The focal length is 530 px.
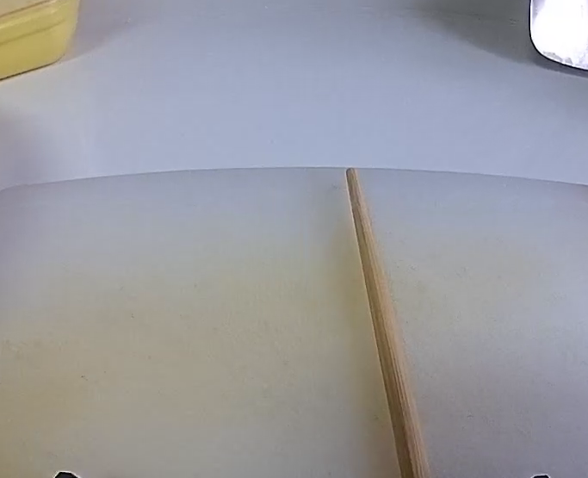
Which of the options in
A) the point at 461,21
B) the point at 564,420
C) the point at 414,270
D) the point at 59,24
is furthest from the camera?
the point at 461,21

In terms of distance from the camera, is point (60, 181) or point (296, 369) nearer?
point (296, 369)

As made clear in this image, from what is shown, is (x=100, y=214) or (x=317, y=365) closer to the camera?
(x=317, y=365)

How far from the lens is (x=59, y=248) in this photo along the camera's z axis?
0.169m

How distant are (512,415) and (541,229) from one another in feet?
0.255

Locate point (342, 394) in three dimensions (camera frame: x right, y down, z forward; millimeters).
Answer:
(12, 40, 132)

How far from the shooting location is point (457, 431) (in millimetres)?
124

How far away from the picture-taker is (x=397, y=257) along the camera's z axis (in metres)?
0.165

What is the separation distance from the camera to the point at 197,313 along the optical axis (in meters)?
0.150

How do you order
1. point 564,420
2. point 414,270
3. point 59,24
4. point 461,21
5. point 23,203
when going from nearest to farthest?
point 564,420 → point 414,270 → point 23,203 → point 59,24 → point 461,21

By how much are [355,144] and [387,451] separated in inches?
5.57

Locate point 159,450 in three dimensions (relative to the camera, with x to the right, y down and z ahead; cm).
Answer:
(-3.4, 5.1, 12.0)

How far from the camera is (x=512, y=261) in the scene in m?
0.165

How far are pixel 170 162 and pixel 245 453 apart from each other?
13.6cm

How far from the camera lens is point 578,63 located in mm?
292

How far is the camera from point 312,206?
182 mm

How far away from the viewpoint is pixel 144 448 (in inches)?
4.75

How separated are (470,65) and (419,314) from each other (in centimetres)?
20.1

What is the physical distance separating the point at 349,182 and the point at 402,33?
179 millimetres

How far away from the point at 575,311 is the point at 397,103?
0.461 feet

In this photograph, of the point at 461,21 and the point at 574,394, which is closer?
the point at 574,394

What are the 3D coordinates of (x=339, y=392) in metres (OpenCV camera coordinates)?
(0.012, 0.039, 0.132)

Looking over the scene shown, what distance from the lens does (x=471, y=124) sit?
0.244 metres
